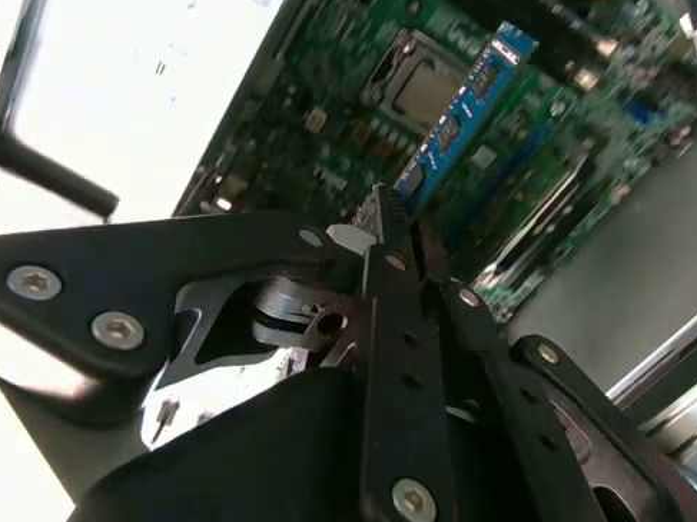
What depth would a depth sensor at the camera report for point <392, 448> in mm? 72 millimeters
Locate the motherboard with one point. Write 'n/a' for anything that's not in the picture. <332, 113>
